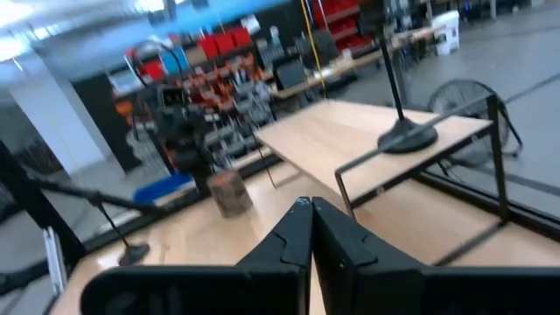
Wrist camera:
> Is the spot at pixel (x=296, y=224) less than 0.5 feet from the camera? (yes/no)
yes
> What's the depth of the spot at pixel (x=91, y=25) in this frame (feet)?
roughly 12.6 feet
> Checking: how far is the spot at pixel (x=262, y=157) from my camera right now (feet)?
roughly 2.8 feet
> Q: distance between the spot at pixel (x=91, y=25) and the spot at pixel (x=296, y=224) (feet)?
roughly 16.3 feet
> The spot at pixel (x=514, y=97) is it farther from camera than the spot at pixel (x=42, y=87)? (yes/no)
no
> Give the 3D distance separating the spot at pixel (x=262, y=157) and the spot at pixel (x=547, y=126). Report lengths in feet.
roughly 7.3 feet
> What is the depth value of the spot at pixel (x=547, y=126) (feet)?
roughly 6.4 feet
